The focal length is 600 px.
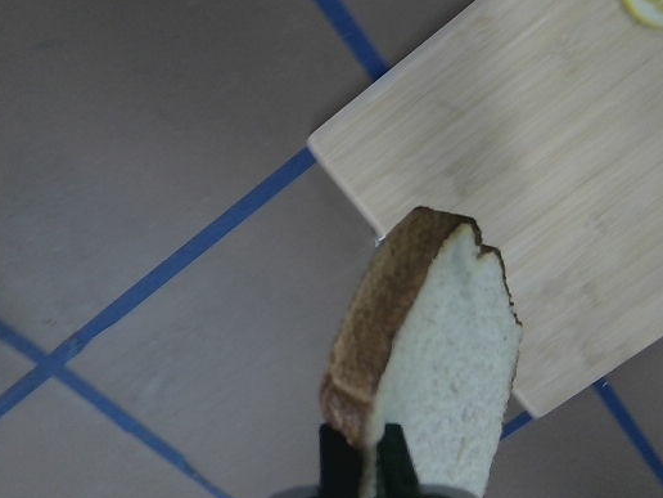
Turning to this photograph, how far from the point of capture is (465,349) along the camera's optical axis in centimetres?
18.0

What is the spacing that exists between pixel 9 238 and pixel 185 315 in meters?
0.10

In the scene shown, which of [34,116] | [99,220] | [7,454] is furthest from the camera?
[7,454]

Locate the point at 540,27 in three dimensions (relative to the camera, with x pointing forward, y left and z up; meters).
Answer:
(0.276, -0.096, 0.102)

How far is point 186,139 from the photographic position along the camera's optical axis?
28.4 cm

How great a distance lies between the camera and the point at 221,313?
0.33m

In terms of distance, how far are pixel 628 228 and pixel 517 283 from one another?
66 millimetres

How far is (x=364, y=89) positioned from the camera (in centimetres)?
29.0

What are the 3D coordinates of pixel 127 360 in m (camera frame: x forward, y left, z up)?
(0.331, 0.114, -0.063)

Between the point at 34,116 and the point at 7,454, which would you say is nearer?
the point at 34,116

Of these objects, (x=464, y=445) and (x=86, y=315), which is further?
(x=86, y=315)

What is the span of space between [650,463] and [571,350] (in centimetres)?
15.7

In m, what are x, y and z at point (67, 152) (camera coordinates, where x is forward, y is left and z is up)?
(0.277, 0.124, 0.045)

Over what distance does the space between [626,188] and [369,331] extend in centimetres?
22.8

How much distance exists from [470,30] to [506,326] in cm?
14.3

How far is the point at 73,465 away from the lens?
355 mm

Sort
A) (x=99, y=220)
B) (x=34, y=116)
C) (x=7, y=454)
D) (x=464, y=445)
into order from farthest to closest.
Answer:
(x=7, y=454) > (x=99, y=220) > (x=34, y=116) > (x=464, y=445)

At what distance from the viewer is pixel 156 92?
0.894 ft

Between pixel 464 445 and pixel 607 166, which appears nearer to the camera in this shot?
pixel 464 445

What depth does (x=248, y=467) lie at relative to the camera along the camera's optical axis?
38.0 centimetres

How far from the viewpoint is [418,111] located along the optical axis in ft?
0.93

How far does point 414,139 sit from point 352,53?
5.0 centimetres

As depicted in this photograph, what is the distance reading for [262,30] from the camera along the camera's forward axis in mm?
270
